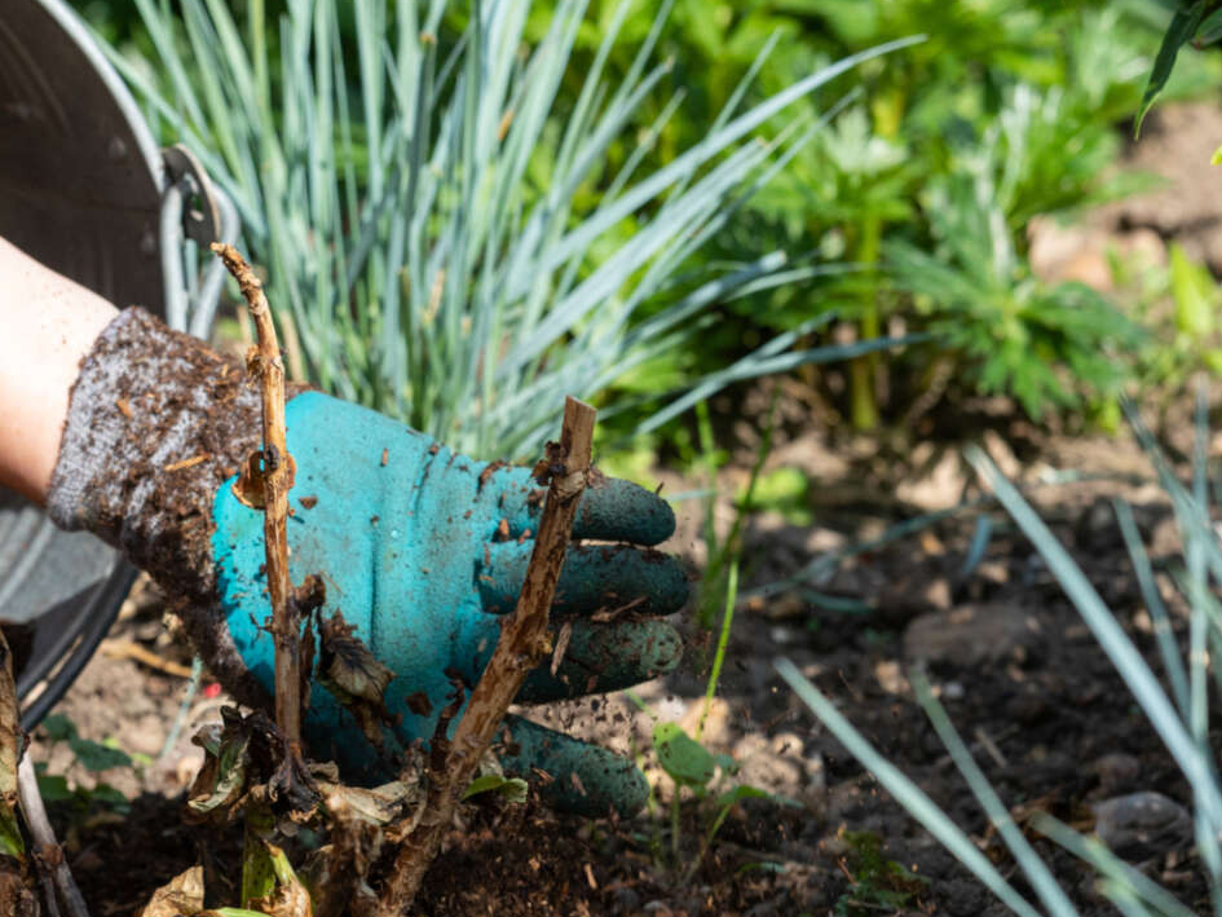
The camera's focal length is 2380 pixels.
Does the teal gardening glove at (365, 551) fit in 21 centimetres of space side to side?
Yes.
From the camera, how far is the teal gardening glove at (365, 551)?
77.1 centimetres.
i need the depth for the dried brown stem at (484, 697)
63.4 centimetres.
